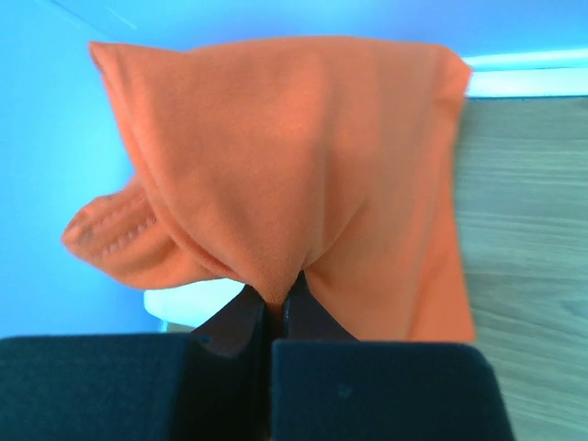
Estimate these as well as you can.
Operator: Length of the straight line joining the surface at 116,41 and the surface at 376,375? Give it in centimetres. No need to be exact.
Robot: 42 cm
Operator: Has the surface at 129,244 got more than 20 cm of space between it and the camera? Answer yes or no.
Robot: No
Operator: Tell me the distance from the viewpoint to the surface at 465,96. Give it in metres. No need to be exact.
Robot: 0.28 m
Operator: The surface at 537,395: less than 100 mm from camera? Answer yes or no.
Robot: No
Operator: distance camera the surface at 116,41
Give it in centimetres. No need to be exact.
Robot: 36 cm
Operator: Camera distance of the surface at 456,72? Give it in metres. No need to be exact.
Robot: 0.25 m
